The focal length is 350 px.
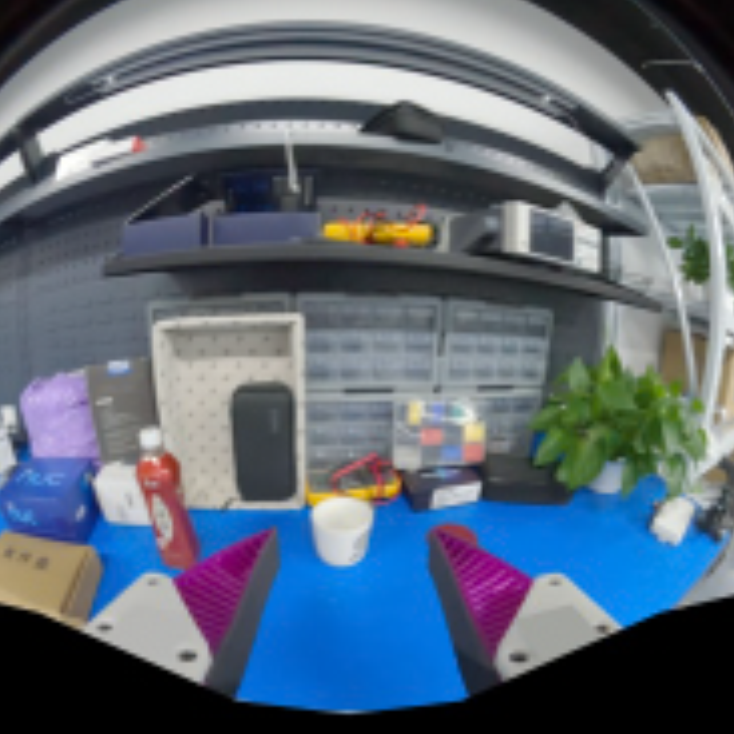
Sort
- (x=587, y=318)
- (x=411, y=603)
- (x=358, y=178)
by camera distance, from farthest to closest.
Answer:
(x=587, y=318) > (x=358, y=178) > (x=411, y=603)

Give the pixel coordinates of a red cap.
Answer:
[455, 535]

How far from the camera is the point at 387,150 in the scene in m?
0.540

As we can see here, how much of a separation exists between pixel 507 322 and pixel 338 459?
461 millimetres

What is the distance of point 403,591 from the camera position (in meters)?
0.417

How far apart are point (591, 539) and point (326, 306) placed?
2.186 feet

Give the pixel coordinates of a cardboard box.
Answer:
[38,575]

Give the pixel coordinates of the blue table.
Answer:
(342, 631)

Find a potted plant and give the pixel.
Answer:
(623, 423)

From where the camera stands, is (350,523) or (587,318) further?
(587,318)

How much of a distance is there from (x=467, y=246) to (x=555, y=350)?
545mm

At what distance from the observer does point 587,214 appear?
70.4 centimetres

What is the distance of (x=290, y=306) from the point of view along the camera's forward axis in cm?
61.5

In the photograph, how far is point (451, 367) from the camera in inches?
27.78

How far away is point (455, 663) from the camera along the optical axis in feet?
0.933

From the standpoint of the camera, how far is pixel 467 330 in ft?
2.278

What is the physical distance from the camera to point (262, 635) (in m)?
0.321

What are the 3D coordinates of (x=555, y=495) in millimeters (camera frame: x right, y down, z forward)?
(388, 251, 603)

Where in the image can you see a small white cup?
(342,531)

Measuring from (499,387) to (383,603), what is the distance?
1.700 feet

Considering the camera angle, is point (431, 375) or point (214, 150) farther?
point (431, 375)

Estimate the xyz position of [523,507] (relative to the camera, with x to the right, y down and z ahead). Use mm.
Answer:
(322, 278, 621)
